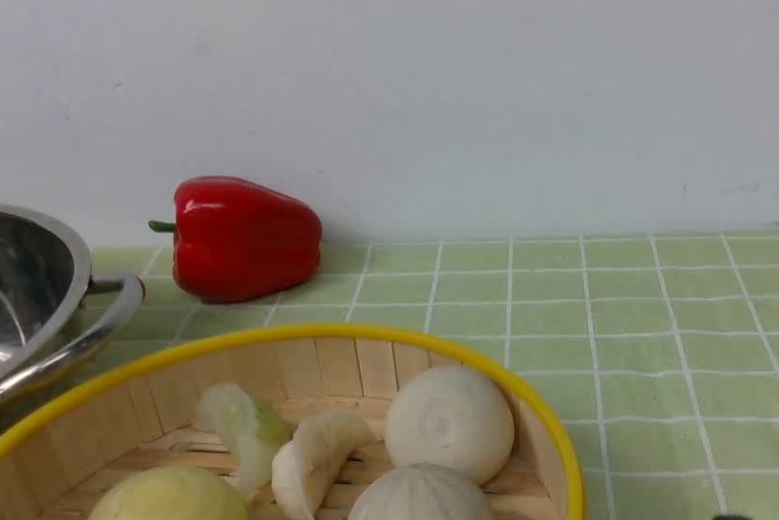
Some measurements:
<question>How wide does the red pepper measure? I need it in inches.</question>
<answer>3.5 in</answer>
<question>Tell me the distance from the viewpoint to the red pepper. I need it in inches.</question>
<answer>20.3 in</answer>
